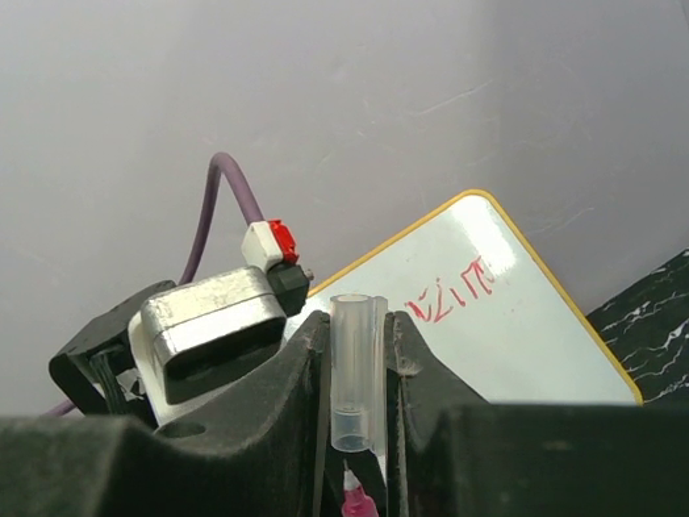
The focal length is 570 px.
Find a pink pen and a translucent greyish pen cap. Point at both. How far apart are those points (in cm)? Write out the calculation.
Pink pen: pixel (360, 516), depth ≈ 15.5 cm
Translucent greyish pen cap: pixel (356, 309), depth ≈ 14.6 cm
Gap in the image plane ≈ 5.7 cm
Depth gap = 15.5 − 14.6 = 0.9 cm
Total distance = √(gap in the image plane² + depth gap²) = √(5.7² + 0.9²) = 5.8 cm
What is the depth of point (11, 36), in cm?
53.4
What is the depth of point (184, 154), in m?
0.60
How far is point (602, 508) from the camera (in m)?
0.03
